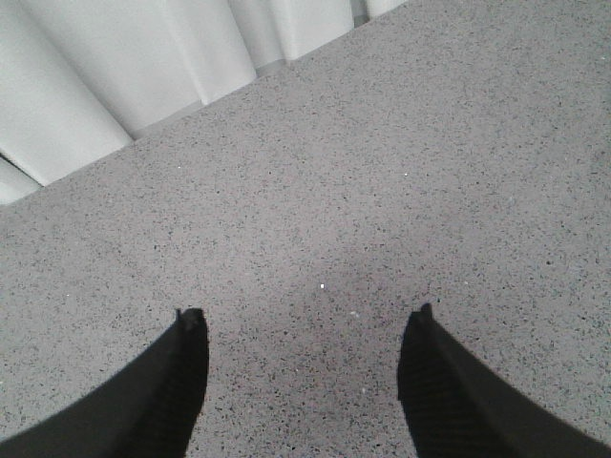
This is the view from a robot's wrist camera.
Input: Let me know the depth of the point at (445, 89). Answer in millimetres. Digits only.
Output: 509
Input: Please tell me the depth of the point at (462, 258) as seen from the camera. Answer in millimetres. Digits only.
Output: 420
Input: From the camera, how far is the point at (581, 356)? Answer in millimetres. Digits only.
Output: 372
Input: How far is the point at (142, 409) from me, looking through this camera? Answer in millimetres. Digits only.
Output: 71
